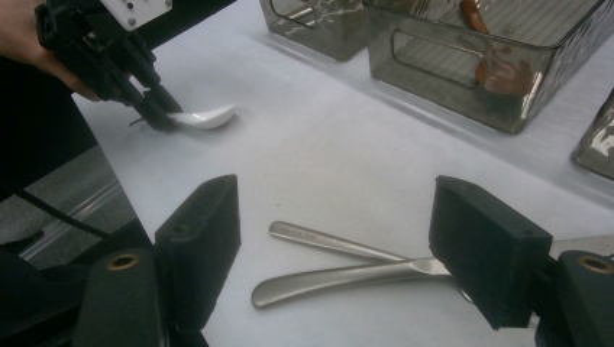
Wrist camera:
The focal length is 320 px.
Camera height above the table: 207 millimeters
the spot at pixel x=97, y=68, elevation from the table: 91 millimeters
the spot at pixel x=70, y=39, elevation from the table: 116 millimeters
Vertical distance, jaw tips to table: 114 millimeters
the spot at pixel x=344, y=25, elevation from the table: 42 millimeters
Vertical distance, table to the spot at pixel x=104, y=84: 77 millimeters
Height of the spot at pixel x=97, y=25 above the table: 118 millimeters
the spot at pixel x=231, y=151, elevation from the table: 0 millimeters
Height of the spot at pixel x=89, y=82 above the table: 82 millimeters
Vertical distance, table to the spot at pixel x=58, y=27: 127 millimeters
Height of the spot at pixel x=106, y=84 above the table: 76 millimeters
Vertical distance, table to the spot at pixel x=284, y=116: 0 millimeters
